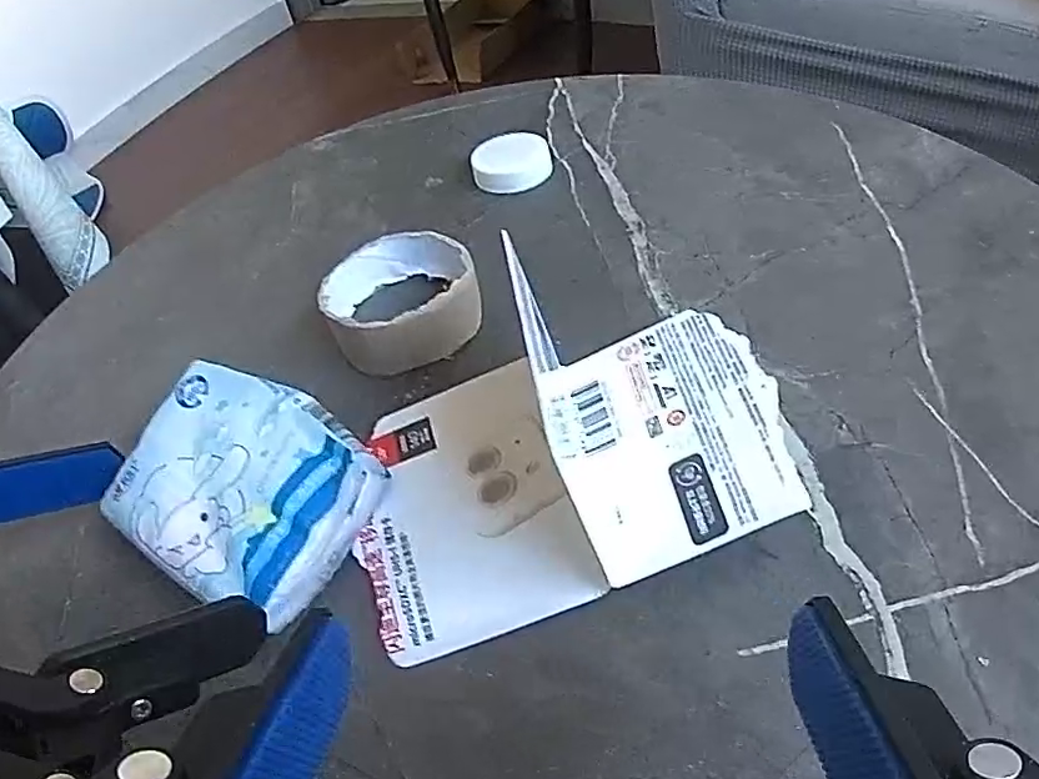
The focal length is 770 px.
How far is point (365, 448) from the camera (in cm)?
19.3
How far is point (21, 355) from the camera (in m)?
0.276
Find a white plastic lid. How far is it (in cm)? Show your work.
Position in the image: (517, 161)
Edges: (473, 171), (551, 156)
Apparent span = sqrt((551 - 473)^2 + (171 - 156)^2) = 79 px
Actual span: about 3.0 cm
Distance from the camera = focal length * actual span / apparent span = 770 * 3.0 / 79 = 29.2 cm
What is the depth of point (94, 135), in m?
1.705
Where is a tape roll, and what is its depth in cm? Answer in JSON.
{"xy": [433, 330], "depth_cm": 21.9}
